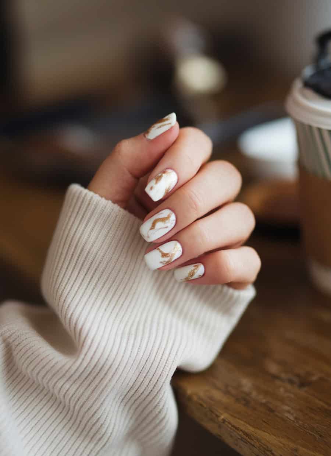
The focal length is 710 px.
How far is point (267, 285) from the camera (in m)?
0.376
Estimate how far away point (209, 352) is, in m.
0.312
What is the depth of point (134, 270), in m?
0.298
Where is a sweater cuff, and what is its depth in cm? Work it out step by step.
Position in the image: (129, 286)
Endpoints: (54, 235), (222, 344)
Span in the image = √((222 − 54)² + (344 − 235)²) = 200 px
True span ≈ 8.3 cm
Depth = focal length × true span ÷ span in the image = 710 × 8.3 ÷ 200 = 29.5 cm
